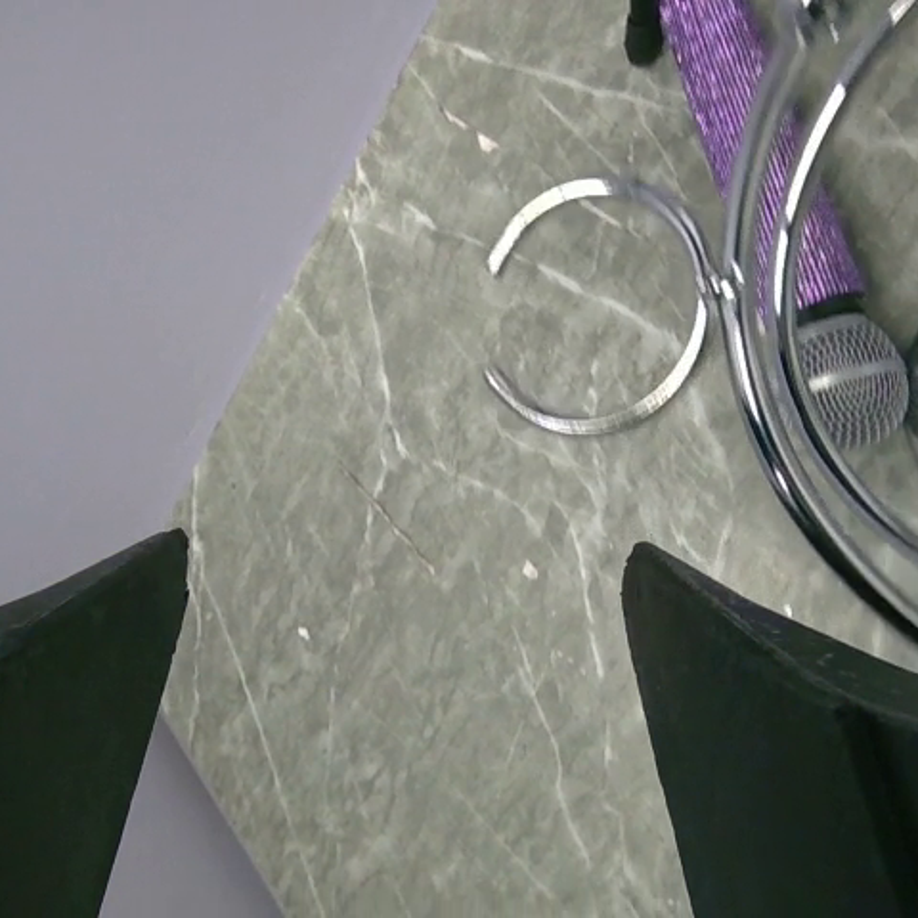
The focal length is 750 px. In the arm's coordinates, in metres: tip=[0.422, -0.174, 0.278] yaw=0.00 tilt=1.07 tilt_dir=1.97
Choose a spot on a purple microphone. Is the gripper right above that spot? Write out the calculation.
Purple microphone: pixel (850, 358)
Where the gripper would land: (737, 532)
Offset right in the picture ≈ 0.054 m
Offset up in the picture ≈ 0.072 m
Picture right, in the arm's axes = (cos(yaw), sin(yaw)) = (cos(0.00), sin(0.00)) = (1.000, 0.000)
Picture up, in the arm's axes = (-sin(yaw), cos(yaw)) = (0.000, 1.000)
Move = offset right × picture right + offset up × picture up = 0.054 × (1.000, 0.000) + 0.072 × (0.000, 1.000) = (0.054, 0.072) m
New position = tip + move = (0.422, -0.174) + (0.054, 0.072) = (0.476, -0.102) m
Distance to move = √(0.054² + 0.072²) = 0.090 m
Lined up (within 0.02 m)? 0.090 ≥ 0.02, so no
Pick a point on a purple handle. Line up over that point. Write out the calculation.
Purple handle: pixel (714, 37)
Where the gripper would land: (737, 532)
Offset right in the picture ≈ 0.004 m
Offset up in the picture ≈ 0.225 m
Picture right, in the arm's axes = (cos(yaw), sin(yaw)) = (cos(0.00), sin(0.00)) = (1.000, 0.000)
Picture up, in the arm's axes = (-sin(yaw), cos(yaw)) = (0.000, 1.000)
Move = offset right × picture right + offset up × picture up = 0.004 × (1.000, 0.000) + 0.225 × (0.000, 1.000) = (0.004, 0.225) m
New position = tip + move = (0.422, -0.174) + (0.004, 0.225) = (0.426, 0.051) m
Distance to move = √(0.004² + 0.225²) = 0.225 m
Lined up before the move (within 0.02 m)? 0.225 ≥ 0.02, so no
